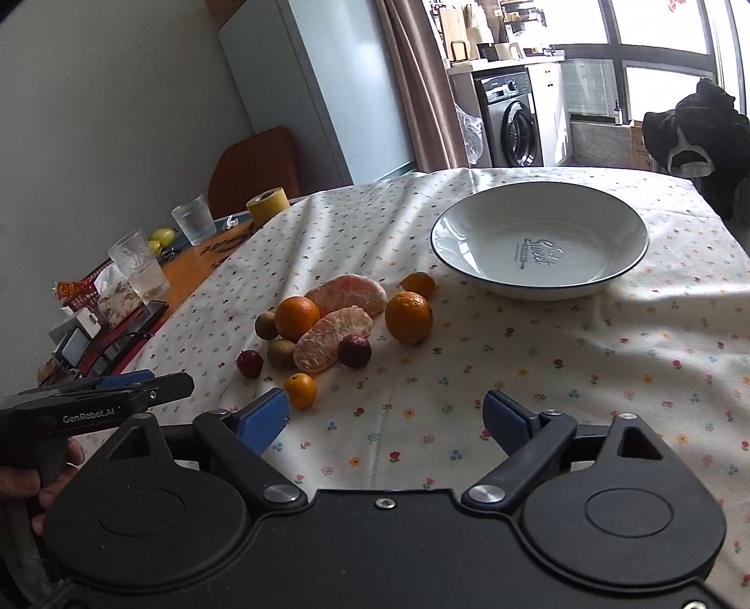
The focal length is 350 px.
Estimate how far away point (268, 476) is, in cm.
6.1
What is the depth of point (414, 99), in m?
1.137
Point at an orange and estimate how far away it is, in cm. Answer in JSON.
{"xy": [296, 318], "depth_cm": 29.2}
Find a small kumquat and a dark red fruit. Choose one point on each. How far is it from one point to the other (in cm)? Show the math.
Small kumquat: at (300, 390), depth ≈ 24.3 cm
Dark red fruit: at (354, 351), depth ≈ 25.9 cm
Difference in the image plane ≈ 4.7 cm
Depth difference = 25.9 - 24.3 = 1.6 cm
Straight-line distance = √(difference in the image plane² + depth difference²) = √(4.7² + 1.6²) = 5.0 cm
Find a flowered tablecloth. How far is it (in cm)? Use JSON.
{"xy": [539, 356], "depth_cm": 22.5}
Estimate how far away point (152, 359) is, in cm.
36.8
